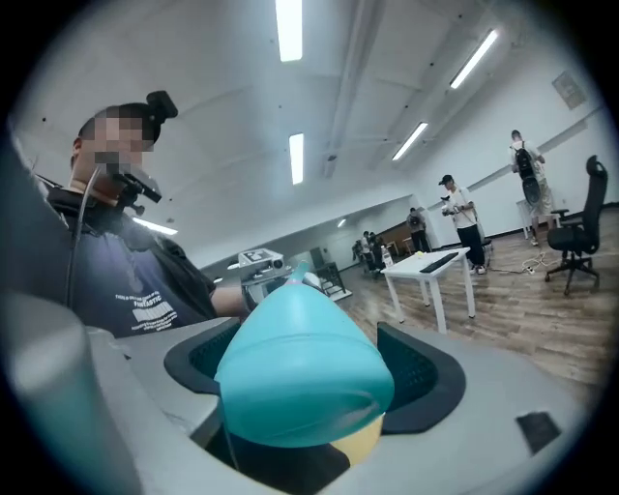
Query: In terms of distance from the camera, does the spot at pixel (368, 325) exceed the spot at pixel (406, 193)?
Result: Nope
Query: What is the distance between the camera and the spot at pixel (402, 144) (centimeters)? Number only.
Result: 276
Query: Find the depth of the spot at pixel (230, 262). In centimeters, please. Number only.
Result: 575
